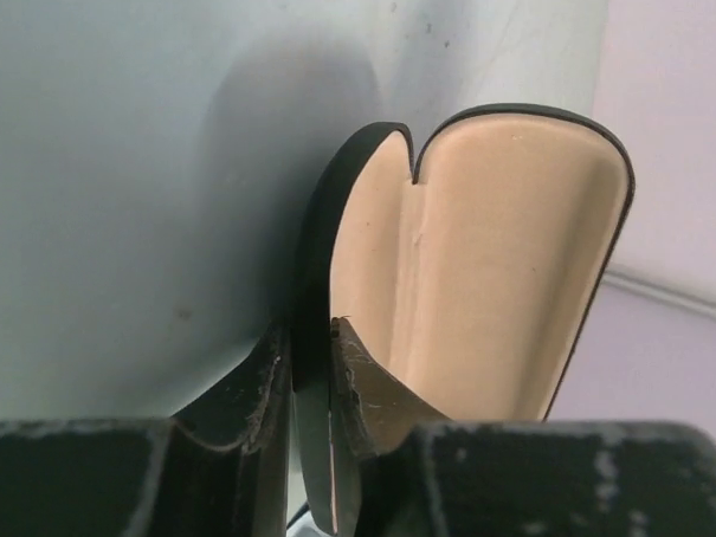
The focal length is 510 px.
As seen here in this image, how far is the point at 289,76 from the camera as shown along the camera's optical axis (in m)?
0.119

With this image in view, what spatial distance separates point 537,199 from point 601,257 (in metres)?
0.026

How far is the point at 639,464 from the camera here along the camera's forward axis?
0.034m

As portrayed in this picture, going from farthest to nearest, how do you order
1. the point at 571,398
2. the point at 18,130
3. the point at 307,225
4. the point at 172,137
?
the point at 571,398 → the point at 307,225 → the point at 172,137 → the point at 18,130

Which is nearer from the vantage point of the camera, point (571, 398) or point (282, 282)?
point (282, 282)

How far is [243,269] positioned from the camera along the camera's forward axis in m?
0.127

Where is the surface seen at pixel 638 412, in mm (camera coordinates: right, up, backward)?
(427, -220, -810)

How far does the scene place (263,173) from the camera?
122 mm

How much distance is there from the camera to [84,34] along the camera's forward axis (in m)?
0.074

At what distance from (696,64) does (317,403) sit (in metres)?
0.481

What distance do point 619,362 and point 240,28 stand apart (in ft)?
2.897

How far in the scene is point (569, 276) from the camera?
0.557 feet

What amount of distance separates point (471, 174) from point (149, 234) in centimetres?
10.3

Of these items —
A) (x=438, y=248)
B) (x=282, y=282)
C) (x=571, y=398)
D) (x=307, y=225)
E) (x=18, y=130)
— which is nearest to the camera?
(x=18, y=130)

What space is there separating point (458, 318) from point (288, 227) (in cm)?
8.3

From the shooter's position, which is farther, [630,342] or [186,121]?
[630,342]

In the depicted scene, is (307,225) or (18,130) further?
(307,225)

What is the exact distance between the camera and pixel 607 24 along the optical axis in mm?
449

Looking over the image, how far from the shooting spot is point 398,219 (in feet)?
0.552

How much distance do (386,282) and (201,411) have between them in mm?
104

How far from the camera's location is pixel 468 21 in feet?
0.654

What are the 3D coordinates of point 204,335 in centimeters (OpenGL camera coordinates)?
(-3.8, -1.6, -12.2)

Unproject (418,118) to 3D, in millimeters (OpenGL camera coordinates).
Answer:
(22, 55, -188)
